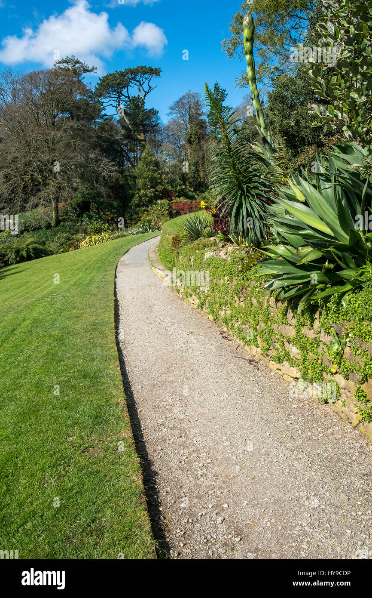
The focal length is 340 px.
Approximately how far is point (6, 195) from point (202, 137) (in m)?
21.8

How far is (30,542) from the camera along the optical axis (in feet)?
8.22

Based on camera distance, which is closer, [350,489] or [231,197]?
[350,489]

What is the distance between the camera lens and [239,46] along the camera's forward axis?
20.4 m

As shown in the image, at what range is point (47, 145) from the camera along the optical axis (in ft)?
77.8

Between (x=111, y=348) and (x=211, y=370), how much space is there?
1949 mm

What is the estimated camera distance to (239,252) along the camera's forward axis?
620 centimetres

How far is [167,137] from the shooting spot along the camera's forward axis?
4431 centimetres

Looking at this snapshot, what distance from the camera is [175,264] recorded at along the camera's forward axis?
10.3 meters

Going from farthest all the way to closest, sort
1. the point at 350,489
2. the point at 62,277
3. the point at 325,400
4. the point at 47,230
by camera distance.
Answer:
the point at 47,230, the point at 62,277, the point at 325,400, the point at 350,489

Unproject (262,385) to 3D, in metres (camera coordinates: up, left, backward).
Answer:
(-1.18, -1.05, -4.69)

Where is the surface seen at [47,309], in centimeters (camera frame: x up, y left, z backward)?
(-26, 342, -849)

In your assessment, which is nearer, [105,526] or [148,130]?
[105,526]

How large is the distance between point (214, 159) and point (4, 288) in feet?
38.2

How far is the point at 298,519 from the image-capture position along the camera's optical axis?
8.89 feet

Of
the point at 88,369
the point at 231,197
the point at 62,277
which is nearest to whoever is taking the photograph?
the point at 88,369

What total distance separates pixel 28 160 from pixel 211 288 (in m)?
21.5

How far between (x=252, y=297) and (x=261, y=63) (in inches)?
785

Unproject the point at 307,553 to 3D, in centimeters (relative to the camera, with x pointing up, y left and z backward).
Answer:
(-181, -87, -245)

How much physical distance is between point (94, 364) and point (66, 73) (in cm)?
3001

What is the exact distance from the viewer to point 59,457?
3.36 m

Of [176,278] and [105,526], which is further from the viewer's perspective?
[176,278]

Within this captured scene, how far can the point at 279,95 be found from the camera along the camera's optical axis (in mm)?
14086
